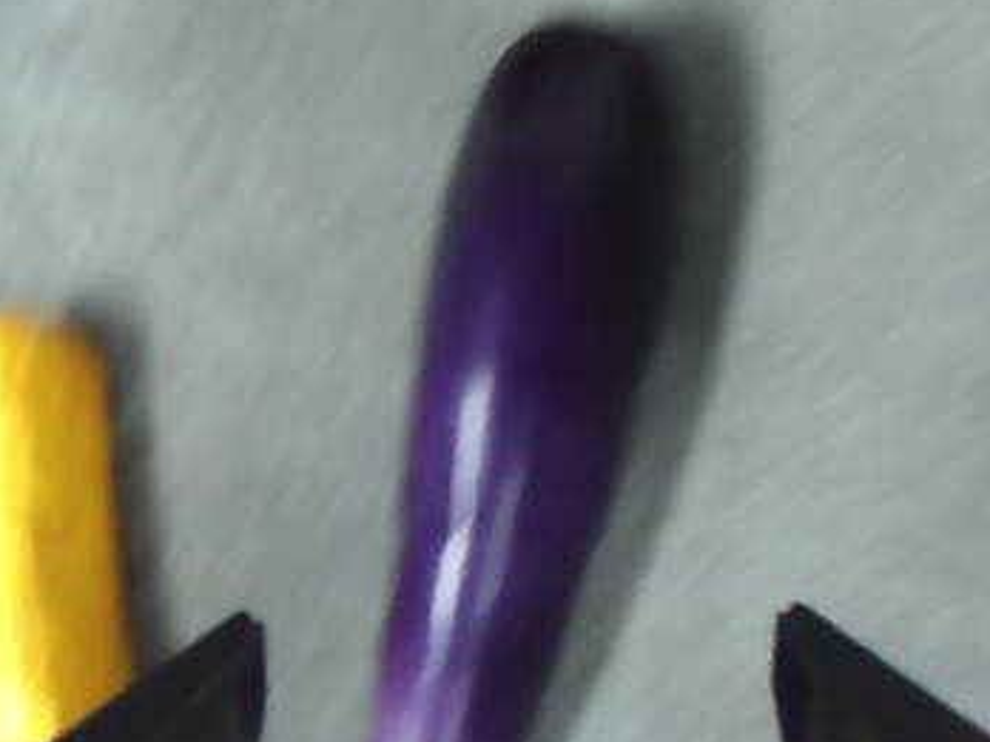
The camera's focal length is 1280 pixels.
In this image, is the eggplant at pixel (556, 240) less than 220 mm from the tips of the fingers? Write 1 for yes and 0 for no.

1

